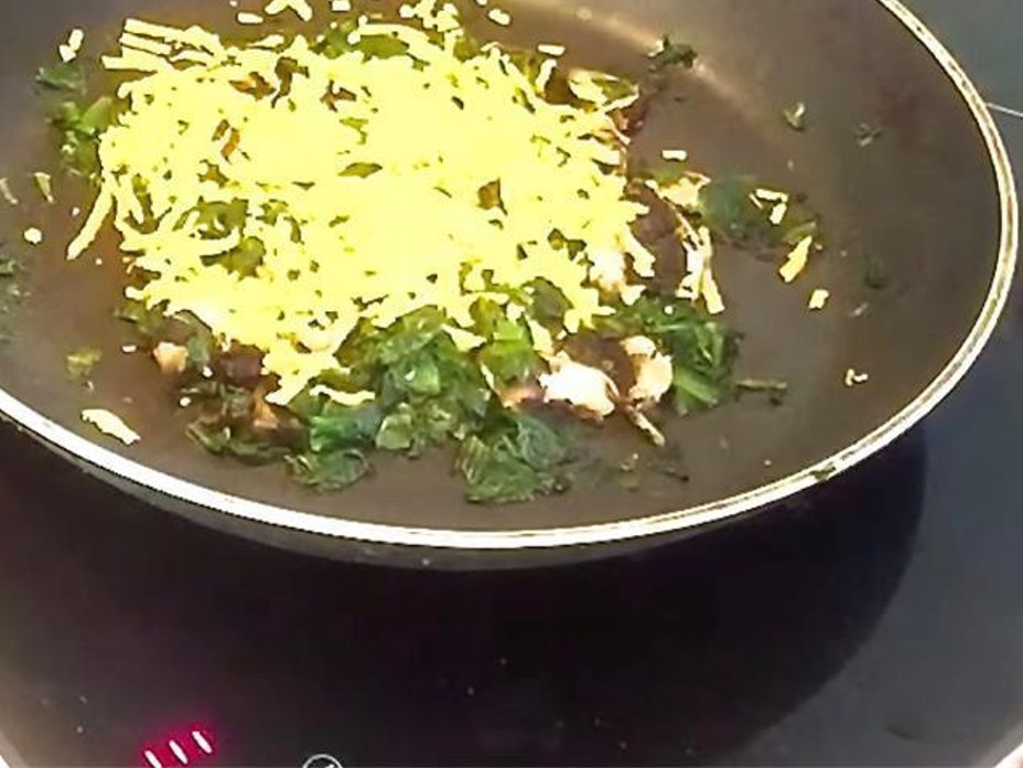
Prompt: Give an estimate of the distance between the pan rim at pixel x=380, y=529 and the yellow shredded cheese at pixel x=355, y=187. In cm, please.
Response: 16.0

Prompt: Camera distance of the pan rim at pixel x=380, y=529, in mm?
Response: 623

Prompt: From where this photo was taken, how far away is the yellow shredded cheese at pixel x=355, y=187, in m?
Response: 0.766

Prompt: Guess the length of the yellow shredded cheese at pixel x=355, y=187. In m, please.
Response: 0.144

